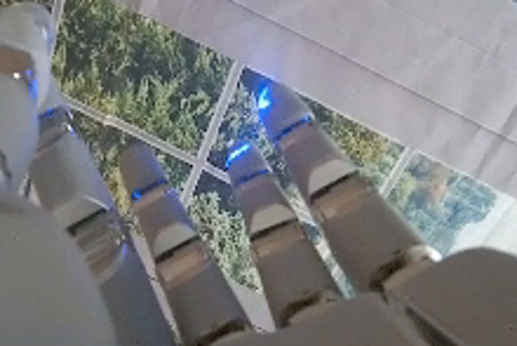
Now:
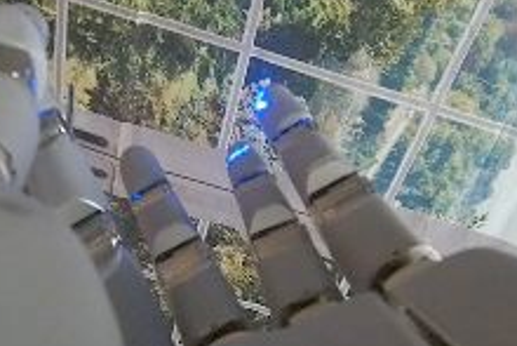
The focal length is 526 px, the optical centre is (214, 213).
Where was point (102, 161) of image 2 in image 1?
hidden
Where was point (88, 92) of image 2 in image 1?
hidden
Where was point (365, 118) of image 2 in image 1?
hidden
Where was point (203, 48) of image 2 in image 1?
[161, 156]
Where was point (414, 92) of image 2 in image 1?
hidden
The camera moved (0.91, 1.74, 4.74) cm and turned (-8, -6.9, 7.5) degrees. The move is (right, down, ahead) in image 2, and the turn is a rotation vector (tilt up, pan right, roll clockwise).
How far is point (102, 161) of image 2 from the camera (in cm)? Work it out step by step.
In image 1: hidden, so can't triangulate
Depth ~ 64.4 cm
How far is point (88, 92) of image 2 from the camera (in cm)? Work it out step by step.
In image 1: hidden, so can't triangulate
Depth ~ 59.7 cm
